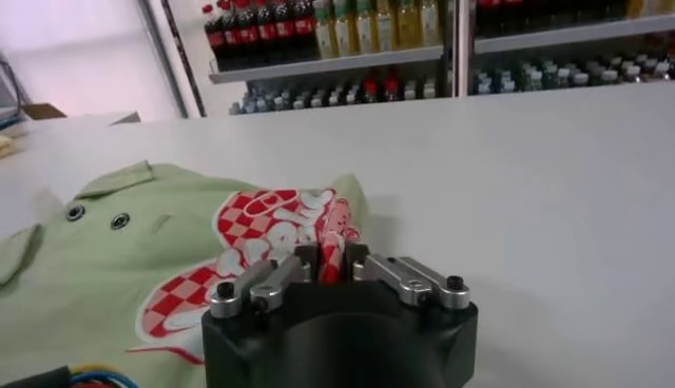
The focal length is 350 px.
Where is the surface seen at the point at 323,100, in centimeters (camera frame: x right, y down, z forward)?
(-7.4, -39.9, 143.4)

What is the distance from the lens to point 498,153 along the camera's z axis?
1.096 feet

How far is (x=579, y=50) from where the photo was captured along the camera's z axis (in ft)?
4.22

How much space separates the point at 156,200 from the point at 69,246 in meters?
0.08

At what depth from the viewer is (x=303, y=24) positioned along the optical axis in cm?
123.6

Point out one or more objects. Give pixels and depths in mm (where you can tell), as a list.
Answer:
- shirt (107, 264): 259 mm
- pinched red-checked cloth (329, 251)

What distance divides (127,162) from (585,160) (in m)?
0.51

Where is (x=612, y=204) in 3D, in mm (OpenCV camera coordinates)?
(194, 4, 248)

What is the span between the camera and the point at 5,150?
0.58m

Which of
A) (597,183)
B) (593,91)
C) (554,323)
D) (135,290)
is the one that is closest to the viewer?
(554,323)

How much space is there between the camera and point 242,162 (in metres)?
0.40

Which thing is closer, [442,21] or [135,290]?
[135,290]

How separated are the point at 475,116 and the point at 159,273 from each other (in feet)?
1.20

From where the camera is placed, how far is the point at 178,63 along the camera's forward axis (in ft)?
7.00

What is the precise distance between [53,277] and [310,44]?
1.19m

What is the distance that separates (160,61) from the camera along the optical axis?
210.6 cm

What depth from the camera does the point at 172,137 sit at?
20.08 inches

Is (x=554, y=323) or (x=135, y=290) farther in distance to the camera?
(x=135, y=290)
